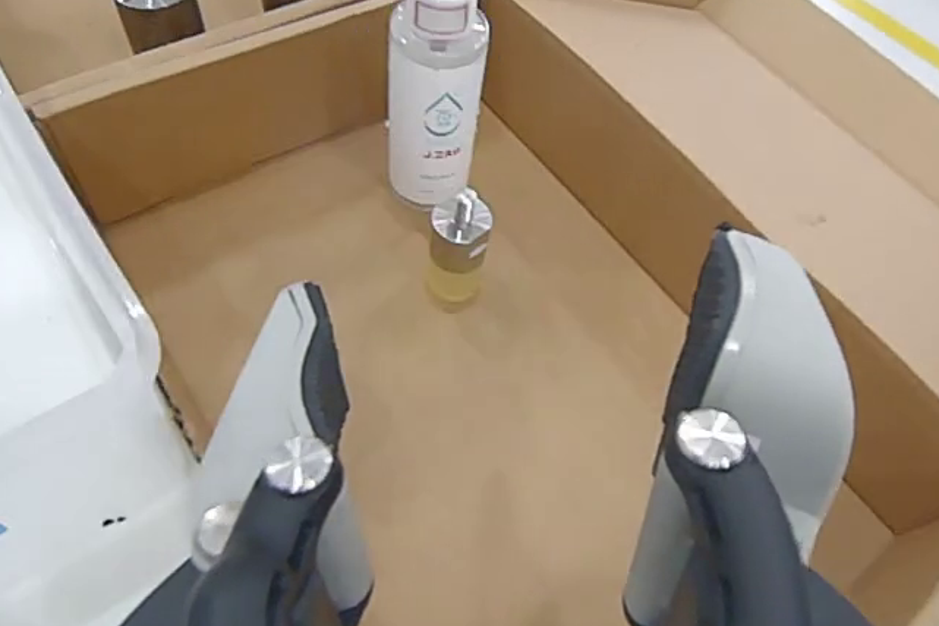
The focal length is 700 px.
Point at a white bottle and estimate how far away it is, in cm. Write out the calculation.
Position in the image: (435, 31)
Opposite edges: (388, 54), (485, 54)
Size in pixels = 485 − 388 = 97 px
Real size ≈ 3.9 cm
Distance = focal length × real size / size in pixels = 700 × 3.9 / 97 = 28.1 cm
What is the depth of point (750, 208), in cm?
29.8
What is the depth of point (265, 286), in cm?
31.3
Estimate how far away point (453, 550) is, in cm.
26.1
